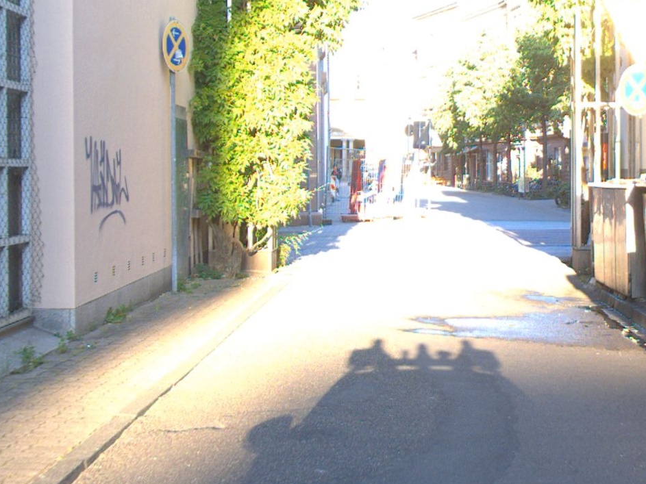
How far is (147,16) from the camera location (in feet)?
40.5

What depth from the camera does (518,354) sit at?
9303mm

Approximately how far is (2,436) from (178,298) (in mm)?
6742

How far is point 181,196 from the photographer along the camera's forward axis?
14607 mm

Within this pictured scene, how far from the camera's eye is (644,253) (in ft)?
39.3

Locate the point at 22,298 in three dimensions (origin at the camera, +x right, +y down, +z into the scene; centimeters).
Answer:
(-251, 45, 966)

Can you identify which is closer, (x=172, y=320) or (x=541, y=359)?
(x=541, y=359)

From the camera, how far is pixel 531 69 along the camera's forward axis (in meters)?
52.4

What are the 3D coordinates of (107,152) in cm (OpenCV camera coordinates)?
(-201, -81, 1061)

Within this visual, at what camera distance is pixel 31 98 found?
9.58m

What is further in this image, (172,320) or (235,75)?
(235,75)

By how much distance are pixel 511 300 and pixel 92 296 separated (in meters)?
5.30

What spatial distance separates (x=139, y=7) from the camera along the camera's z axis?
1191 centimetres

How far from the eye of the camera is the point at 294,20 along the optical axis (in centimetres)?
1548

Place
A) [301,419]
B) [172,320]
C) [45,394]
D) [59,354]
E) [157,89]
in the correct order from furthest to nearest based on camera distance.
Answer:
[157,89]
[172,320]
[59,354]
[45,394]
[301,419]

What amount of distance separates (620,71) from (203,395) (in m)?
9.84

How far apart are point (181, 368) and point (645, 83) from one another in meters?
7.40

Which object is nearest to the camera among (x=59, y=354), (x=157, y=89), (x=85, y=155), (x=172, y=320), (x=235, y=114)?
(x=59, y=354)

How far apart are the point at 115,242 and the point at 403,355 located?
329 centimetres

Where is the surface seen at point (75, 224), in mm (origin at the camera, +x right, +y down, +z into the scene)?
(-2106, -152, 9728)

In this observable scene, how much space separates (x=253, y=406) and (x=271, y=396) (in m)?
0.41

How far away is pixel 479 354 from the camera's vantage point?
937 centimetres

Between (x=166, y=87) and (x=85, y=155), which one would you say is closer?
(x=85, y=155)
